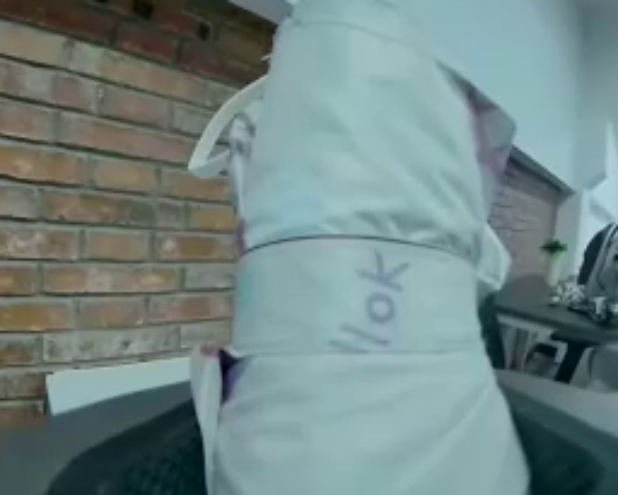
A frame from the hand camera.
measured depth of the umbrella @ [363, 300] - 7.6 centimeters
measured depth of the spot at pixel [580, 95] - 232.1 centimeters
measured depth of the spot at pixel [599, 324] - 111.6 centimeters
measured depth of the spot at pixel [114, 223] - 59.1 centimeters
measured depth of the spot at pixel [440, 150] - 9.0 centimeters
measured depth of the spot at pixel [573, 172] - 231.3 centimeters
